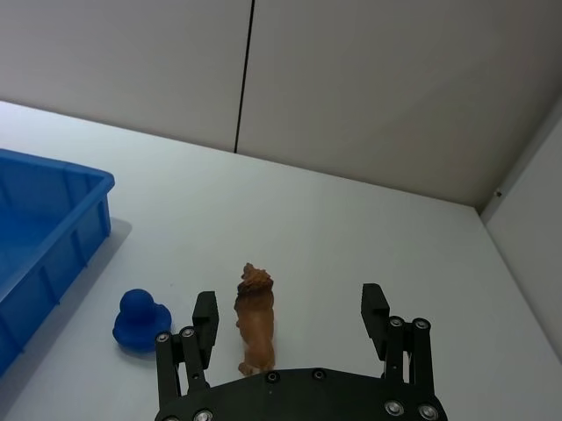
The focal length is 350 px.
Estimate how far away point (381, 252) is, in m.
0.46
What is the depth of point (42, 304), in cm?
28.7
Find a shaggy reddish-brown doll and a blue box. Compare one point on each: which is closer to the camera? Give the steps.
Shaggy reddish-brown doll: pixel (255, 300), depth ≈ 28.4 cm
Blue box: pixel (36, 217), depth ≈ 38.1 cm
Depths: 28.4 < 38.1
Closer: shaggy reddish-brown doll
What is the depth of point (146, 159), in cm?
52.1
